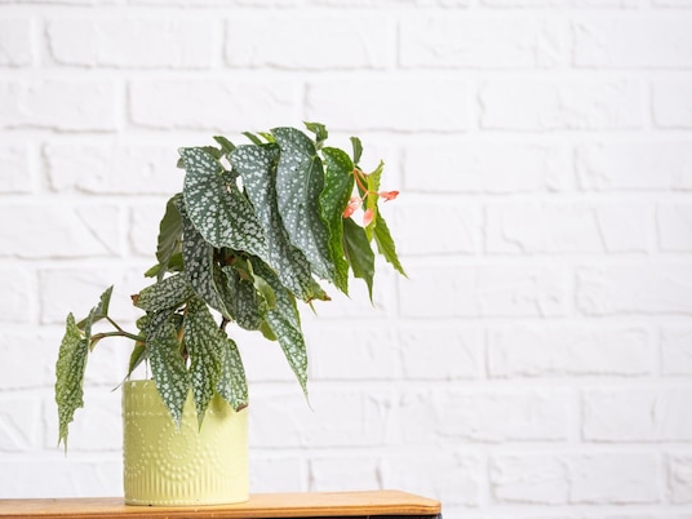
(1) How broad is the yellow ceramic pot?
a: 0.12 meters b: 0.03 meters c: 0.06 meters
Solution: a: 0.12 meters
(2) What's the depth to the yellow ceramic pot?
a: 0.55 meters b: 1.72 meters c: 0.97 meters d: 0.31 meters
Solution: b: 1.72 meters
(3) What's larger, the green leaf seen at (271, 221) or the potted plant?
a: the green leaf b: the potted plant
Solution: b: the potted plant
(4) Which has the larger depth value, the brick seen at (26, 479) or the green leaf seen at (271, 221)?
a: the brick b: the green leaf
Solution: a: the brick
